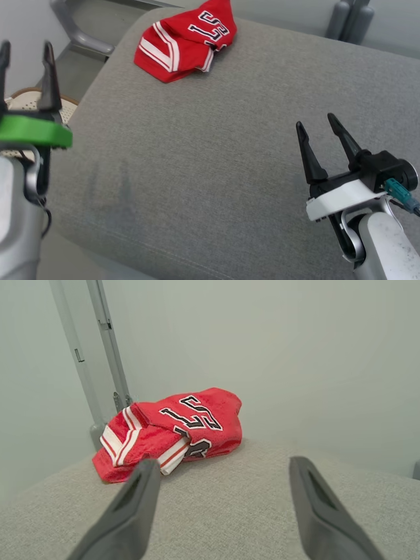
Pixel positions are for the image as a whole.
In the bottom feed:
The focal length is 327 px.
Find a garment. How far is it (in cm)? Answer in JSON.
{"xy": [170, 432], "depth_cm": 40.5}
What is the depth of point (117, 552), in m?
0.07
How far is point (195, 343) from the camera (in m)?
0.89
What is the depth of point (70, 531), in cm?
33.7
